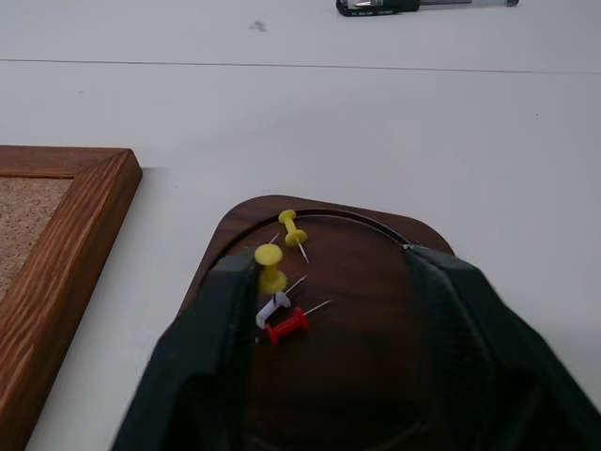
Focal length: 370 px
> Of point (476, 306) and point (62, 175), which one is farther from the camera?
point (62, 175)
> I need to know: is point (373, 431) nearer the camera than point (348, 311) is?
yes
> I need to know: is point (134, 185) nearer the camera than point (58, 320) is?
no
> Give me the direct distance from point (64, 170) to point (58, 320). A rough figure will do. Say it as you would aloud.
seven centimetres
